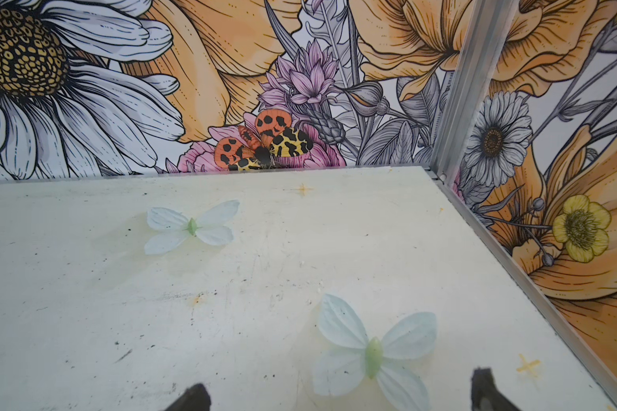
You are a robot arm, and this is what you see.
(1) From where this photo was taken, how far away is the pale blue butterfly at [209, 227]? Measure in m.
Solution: about 0.310 m
